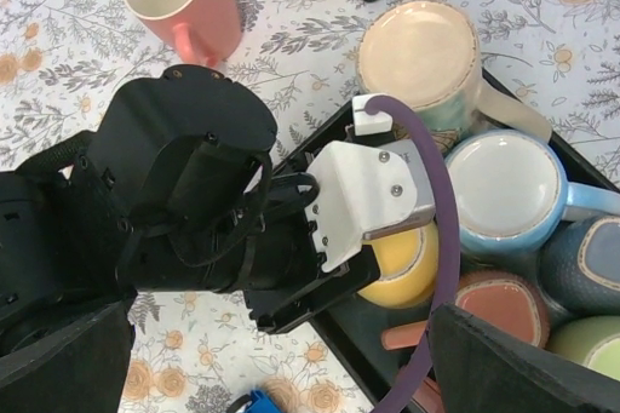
(1) Is the black tray @ x=352, y=323 farther left than the robot hand? True or false?
Solution: false
(2) Moving the black tray @ x=352, y=323 toward the pink mug @ x=174, y=15: is that a move to the left or to the right in this view?
Solution: left
(3) Which direction, right or left, gets the cream patterned mug @ x=420, y=66 over to the pink mug @ x=174, y=15?
Solution: left
(4) Regarding the picture, is the cream patterned mug @ x=420, y=66 down or up from the black tray @ x=352, y=323?
Solution: up
